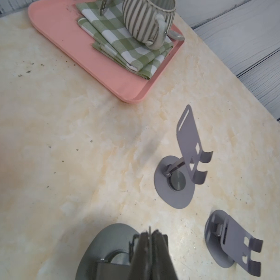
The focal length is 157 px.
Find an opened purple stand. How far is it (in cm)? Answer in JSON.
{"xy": [188, 145], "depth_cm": 19.4}
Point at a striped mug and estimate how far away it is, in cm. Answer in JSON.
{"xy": [146, 19], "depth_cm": 27.8}
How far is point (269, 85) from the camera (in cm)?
53.5
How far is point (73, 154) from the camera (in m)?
0.212
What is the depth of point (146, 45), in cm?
31.5
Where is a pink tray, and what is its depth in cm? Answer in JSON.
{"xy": [62, 36], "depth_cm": 25.5}
